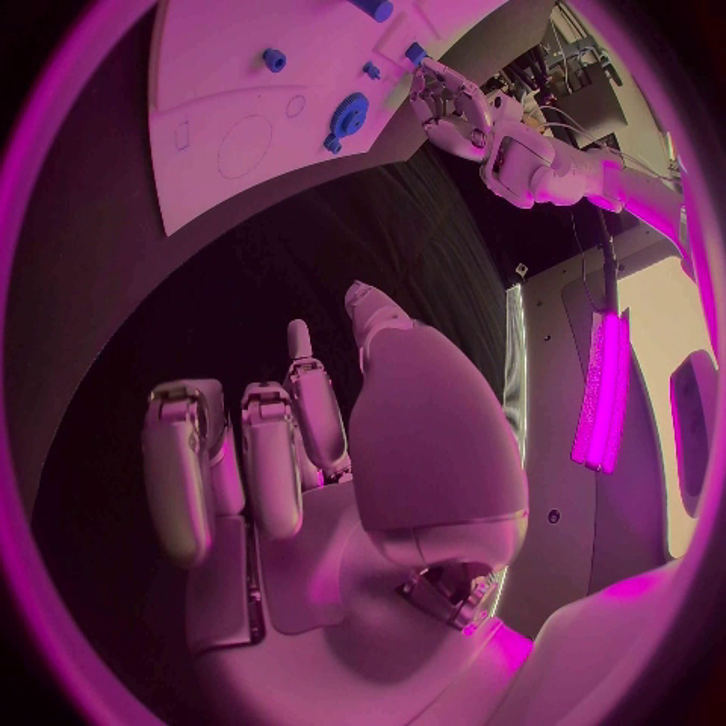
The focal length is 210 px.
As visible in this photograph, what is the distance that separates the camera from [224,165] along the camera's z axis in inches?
5.50

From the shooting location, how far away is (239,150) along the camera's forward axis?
5.50 inches

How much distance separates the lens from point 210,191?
0.15 meters

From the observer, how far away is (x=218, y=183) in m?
0.15
